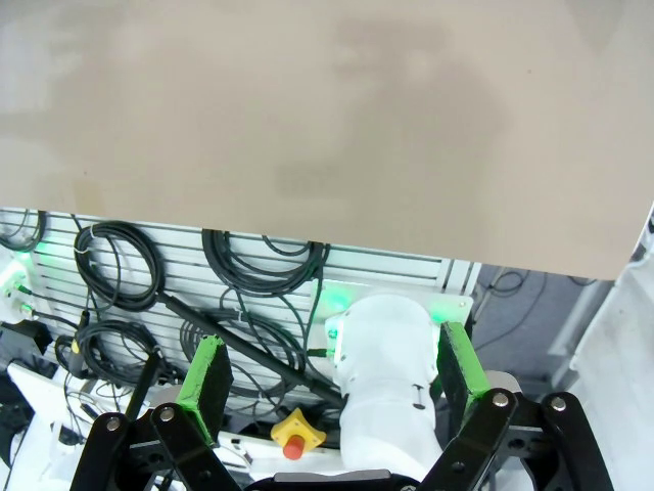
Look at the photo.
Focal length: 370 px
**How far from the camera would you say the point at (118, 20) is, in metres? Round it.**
0.24 metres.

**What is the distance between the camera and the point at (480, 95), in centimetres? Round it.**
26 centimetres.

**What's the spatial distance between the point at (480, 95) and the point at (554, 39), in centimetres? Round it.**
8 centimetres.

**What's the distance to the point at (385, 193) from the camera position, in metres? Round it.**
0.31 metres.

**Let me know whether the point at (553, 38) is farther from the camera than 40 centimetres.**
No.

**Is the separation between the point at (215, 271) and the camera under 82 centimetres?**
Yes.

